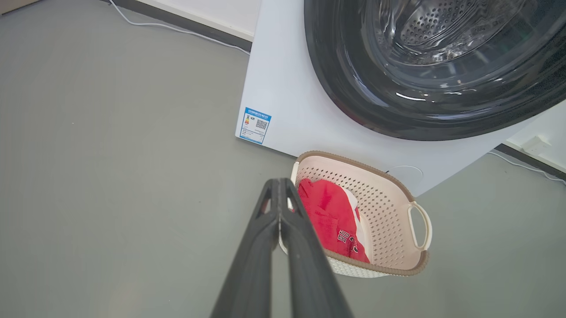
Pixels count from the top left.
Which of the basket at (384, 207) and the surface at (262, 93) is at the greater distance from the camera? basket at (384, 207)
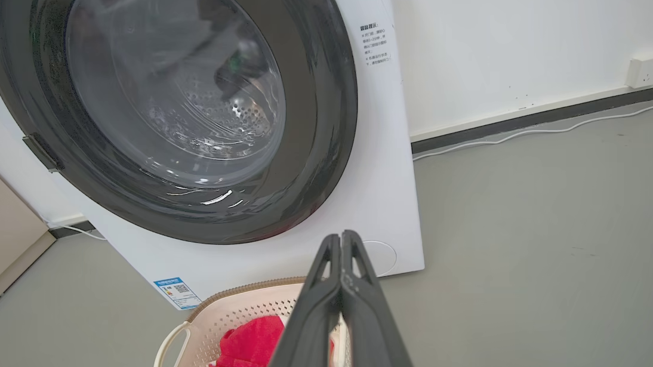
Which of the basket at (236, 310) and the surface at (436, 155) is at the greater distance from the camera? surface at (436, 155)
